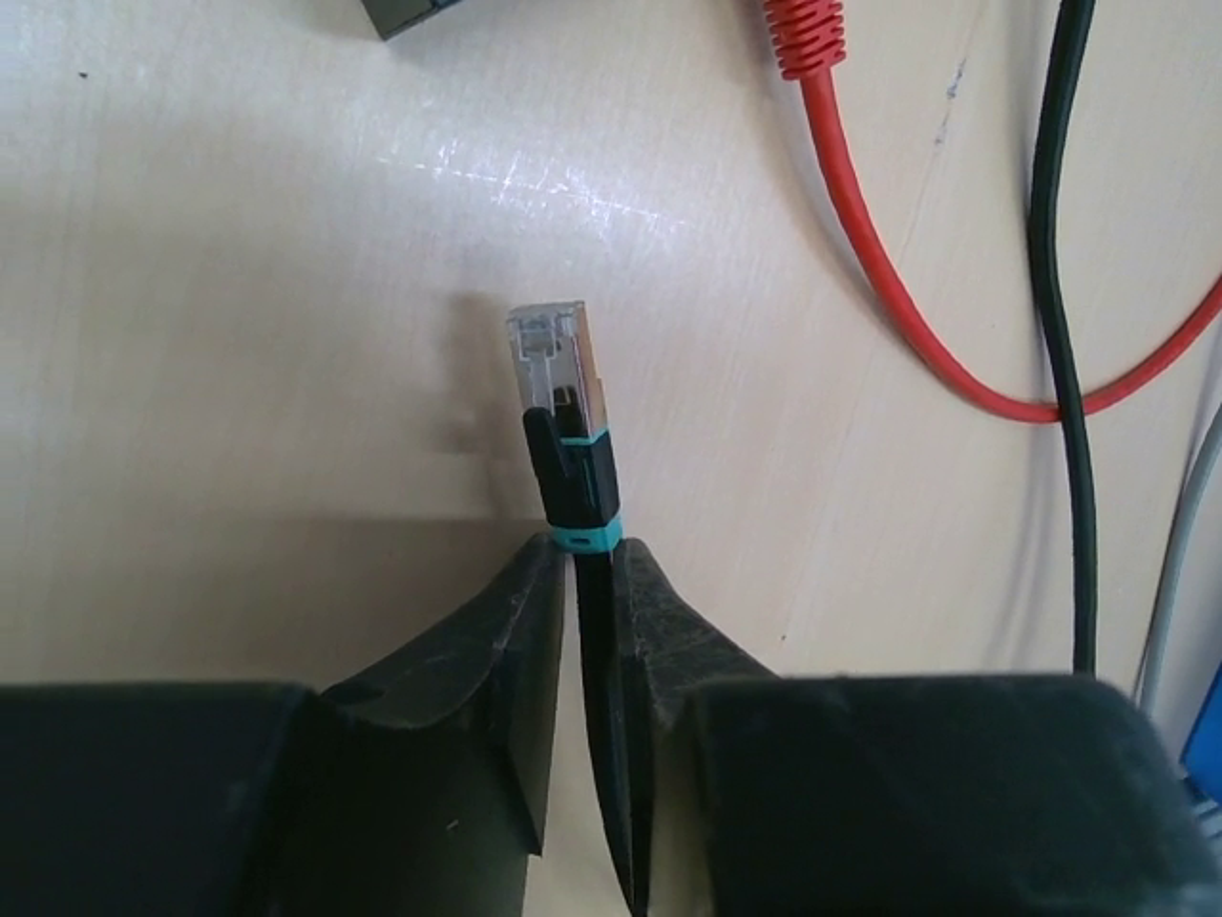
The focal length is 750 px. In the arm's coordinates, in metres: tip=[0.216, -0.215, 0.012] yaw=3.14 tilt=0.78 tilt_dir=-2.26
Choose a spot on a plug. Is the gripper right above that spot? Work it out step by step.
Plug: at (554, 375)
Where the gripper would land: (571, 539)
Error right in the image ≈ -0.013 m
Error up in the image ≈ 0.040 m
Image right, in the arm's axes = (cos(yaw), sin(yaw)) = (cos(3.14), sin(3.14)) = (-1.000, 0.002)
Image up, in the arm's axes = (-sin(yaw), cos(yaw)) = (-0.002, -1.000)
Move = error right × image right + error up × image up = -0.013 × (-1.000, 0.002) + 0.040 × (-0.002, -1.000) = (0.013, -0.040) m
Goal = tip + move = (0.216, -0.215) + (0.013, -0.040) = (0.229, -0.255) m
Length of the move = √(0.013² + (-0.040)²) = 0.042 m
Lined up (within 0.02 m)? 0.042 ≥ 0.02, so no
